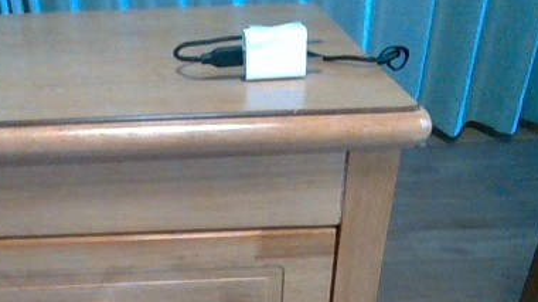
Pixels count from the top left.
Which would turn out longer in real life, the drawer @ (225, 301) or the small floor socket? -> the drawer
Ignoring horizontal offset, is the drawer @ (225, 301) down or up from the small floor socket in the frame? -> down
